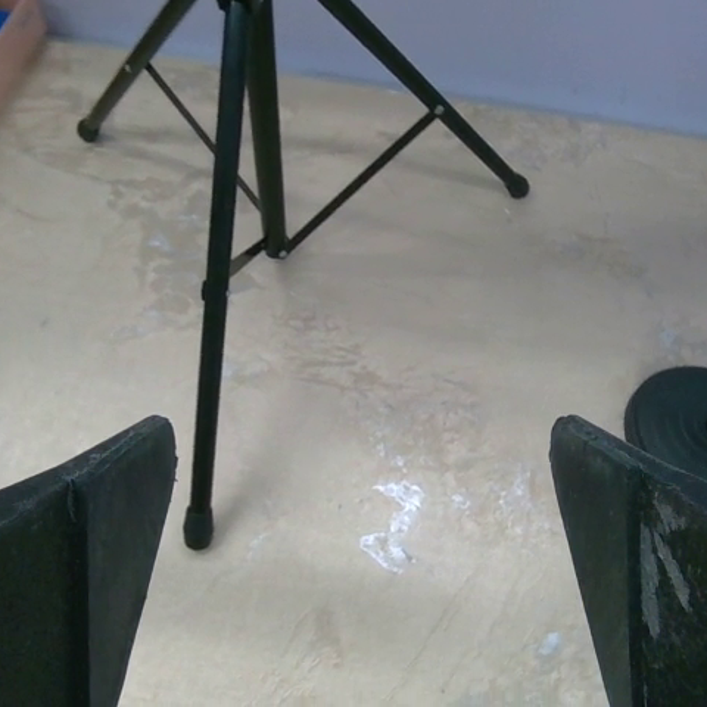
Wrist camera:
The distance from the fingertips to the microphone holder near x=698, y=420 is 374 millimetres.
